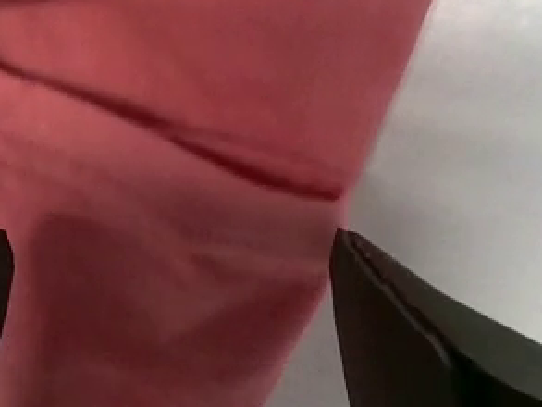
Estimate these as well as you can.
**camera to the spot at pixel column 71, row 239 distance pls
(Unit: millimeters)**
189 mm

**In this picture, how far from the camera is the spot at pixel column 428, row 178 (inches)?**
7.1 in

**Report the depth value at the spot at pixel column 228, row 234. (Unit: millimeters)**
184 mm

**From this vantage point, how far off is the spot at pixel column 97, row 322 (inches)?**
7.7 in

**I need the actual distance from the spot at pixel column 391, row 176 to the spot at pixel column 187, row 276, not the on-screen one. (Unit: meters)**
0.057 m

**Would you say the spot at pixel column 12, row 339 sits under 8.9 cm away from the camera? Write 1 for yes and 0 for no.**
0

